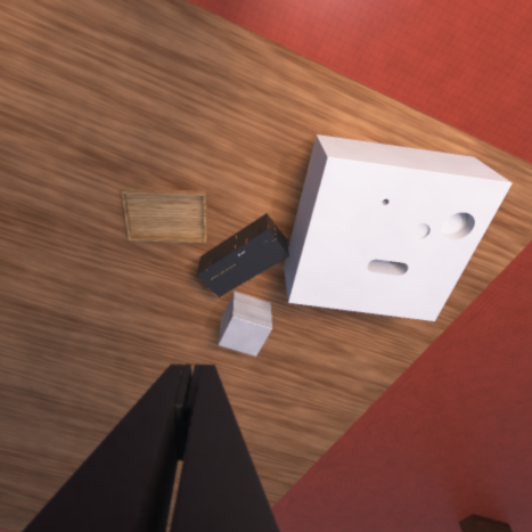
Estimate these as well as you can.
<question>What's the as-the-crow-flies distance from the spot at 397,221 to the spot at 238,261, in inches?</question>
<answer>6.6 in</answer>
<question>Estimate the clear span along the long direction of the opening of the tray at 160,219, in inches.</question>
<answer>3.5 in</answer>
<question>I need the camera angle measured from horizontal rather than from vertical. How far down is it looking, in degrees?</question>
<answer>57°</answer>
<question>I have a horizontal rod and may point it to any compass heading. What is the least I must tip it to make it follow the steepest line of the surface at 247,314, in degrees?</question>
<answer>89°</answer>
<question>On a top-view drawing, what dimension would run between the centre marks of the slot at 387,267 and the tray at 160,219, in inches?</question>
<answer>9.4 in</answer>
